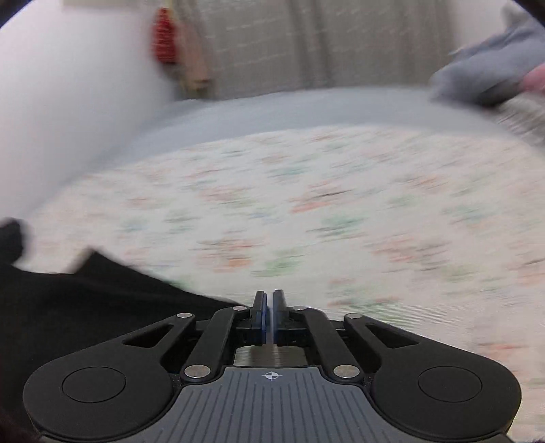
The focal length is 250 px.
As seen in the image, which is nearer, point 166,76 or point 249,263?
point 249,263

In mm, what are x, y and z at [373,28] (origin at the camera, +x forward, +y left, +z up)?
(1319, -733, 1551)

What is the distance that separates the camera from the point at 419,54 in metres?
1.336

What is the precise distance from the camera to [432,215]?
19.9cm

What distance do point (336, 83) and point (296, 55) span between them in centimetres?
38.3

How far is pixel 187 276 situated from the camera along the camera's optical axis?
0.202 metres

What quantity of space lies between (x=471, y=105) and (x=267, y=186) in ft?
2.308

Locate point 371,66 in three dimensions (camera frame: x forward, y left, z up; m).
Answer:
(1.529, -0.738, 1.300)

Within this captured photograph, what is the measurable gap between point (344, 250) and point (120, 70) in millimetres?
2036

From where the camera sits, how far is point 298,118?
0.555 m

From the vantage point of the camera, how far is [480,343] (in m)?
0.103

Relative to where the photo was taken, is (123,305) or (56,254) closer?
(123,305)

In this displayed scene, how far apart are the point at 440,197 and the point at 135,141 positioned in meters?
1.017

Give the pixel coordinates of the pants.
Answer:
(84, 299)

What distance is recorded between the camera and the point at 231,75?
70.63 inches

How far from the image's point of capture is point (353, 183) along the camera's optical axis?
0.265 m

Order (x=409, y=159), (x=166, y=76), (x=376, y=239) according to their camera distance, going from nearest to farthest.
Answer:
(x=376, y=239) → (x=409, y=159) → (x=166, y=76)

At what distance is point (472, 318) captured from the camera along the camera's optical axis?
11.7cm
